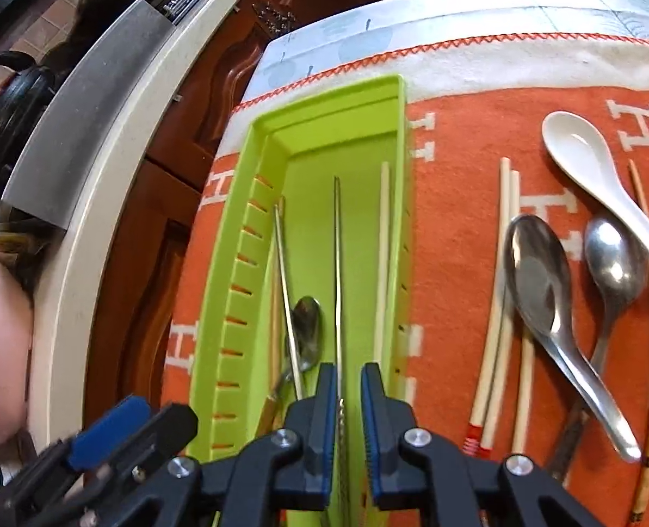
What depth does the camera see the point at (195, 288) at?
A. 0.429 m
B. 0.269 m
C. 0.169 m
B
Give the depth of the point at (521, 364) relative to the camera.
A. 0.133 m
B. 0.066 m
A
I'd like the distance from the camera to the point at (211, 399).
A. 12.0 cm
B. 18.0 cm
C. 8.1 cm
B
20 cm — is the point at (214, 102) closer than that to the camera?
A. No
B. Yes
A
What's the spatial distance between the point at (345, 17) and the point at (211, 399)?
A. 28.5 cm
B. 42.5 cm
B
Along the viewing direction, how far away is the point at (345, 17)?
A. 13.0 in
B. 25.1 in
A
